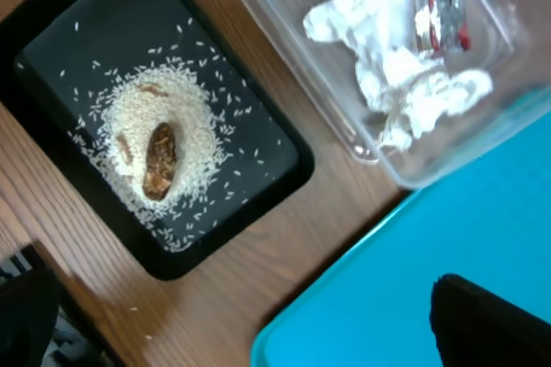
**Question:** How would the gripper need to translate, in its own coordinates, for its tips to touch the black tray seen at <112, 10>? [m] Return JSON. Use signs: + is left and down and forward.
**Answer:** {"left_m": 0.122, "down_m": -0.030, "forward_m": 0.306}

